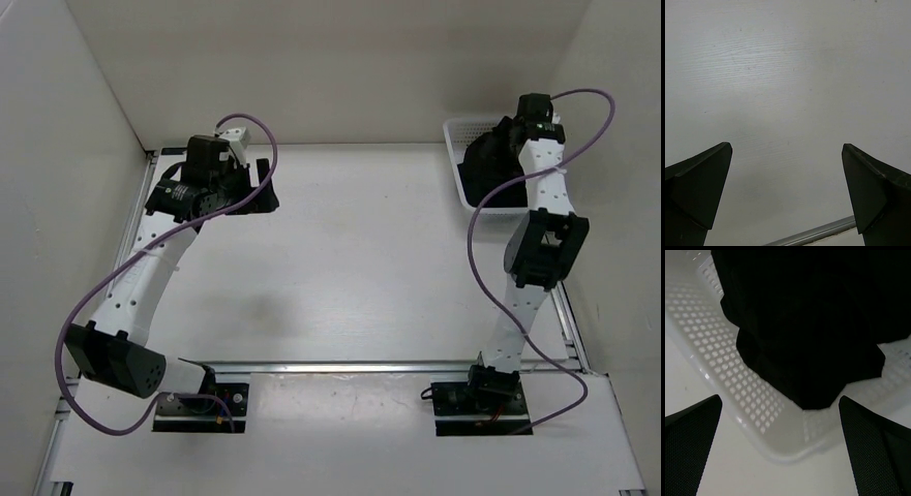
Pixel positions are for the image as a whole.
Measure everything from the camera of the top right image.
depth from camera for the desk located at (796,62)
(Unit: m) about 0.411 m
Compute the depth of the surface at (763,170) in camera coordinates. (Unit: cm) about 40.7 cm
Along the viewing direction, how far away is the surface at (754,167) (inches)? about 15.9 in
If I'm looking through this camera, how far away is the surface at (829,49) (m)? about 0.427 m
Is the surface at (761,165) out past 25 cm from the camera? yep
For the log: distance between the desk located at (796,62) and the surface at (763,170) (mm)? about 230 mm
